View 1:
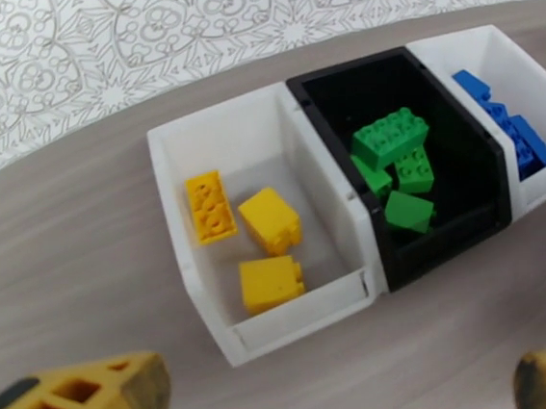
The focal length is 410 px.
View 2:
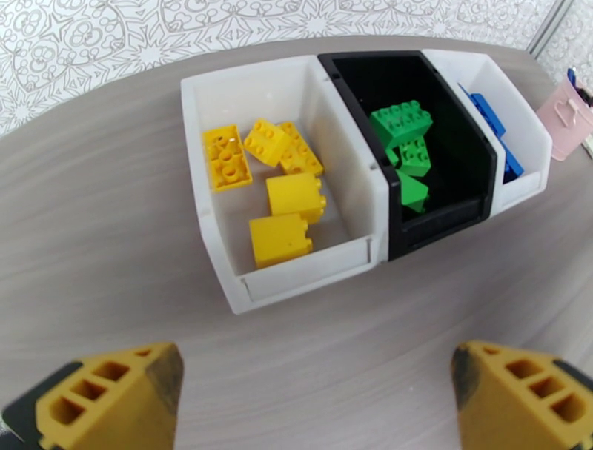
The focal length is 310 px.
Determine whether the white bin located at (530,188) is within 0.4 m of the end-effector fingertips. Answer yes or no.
yes
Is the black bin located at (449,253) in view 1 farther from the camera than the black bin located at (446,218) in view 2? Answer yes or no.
yes
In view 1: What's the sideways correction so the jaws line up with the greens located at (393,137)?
right: 0.047 m
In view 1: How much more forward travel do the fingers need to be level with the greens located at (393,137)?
about 0.245 m
